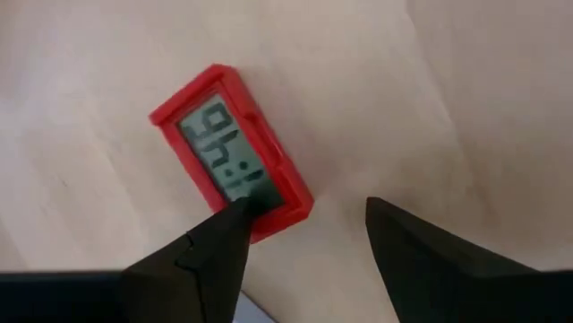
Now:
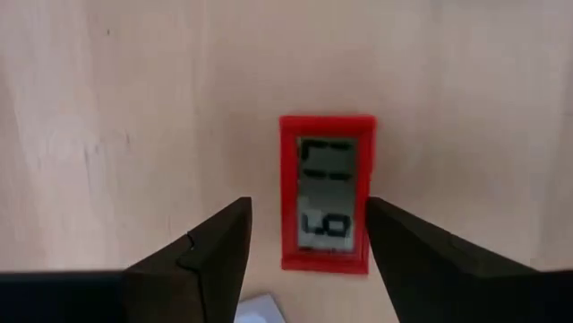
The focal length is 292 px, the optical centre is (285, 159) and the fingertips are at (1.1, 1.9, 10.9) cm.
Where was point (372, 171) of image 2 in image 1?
[257, 112]
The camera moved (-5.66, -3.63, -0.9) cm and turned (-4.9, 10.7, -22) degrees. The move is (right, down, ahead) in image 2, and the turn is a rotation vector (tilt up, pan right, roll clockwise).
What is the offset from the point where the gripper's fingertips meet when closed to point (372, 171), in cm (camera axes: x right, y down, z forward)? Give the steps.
In image 1: (257, 112)
Lens distortion: small
With the camera's turn undone = (257, 112) rotated by (4.9, -10.7, 22) degrees = (226, 67)
Disparity in x = 226 - 372 = -146 px
Pixels from centre = 226 - 285 = -59 px
Depth = (focal length * move right - pixels from centre * move ahead) / disparity = (292 * (-5.66) - (-59) * (-0.9)) / (-146) = (-1652.72 - 53.1) / (-146) = -1705.82 / (-146) = 11.7 cm
Right of the camera = (x - centre x) * depth / focal length = (372 - 285) * 11.7 / 292 = 3.5 cm
Down from the camera = (y - centre y) * depth / focal length = (171 - 159) * 11.7 / 292 = 0.5 cm
Offset = (right, down, depth) - fingertips = (3.5, 0.5, 11.7) - (1.1, 1.9, 10.9) = (2.4, -1.4, 0.8) cm
Between the fingers? maybe
